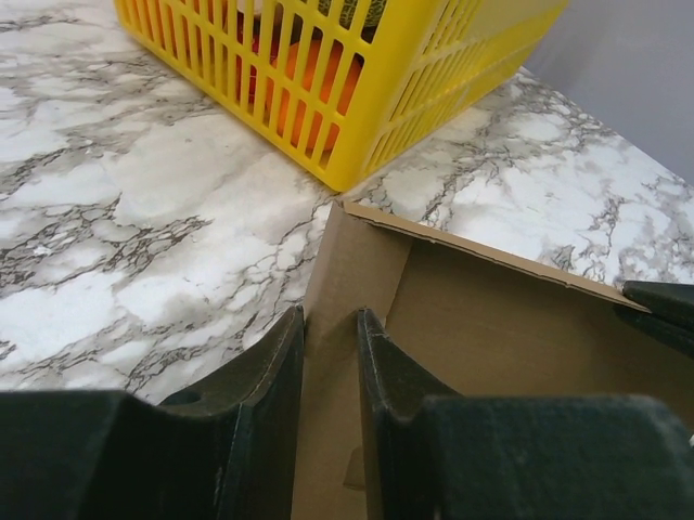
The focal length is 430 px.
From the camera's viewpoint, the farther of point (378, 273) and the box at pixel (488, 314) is the box at pixel (488, 314).
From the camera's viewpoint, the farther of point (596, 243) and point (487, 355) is point (596, 243).
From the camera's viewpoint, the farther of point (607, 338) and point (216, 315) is point (216, 315).
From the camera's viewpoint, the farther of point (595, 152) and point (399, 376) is point (595, 152).
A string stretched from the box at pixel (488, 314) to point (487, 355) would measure 1.9 centimeters.
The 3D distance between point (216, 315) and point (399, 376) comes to 17.0 centimeters.
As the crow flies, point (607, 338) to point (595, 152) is 41.4 centimeters.
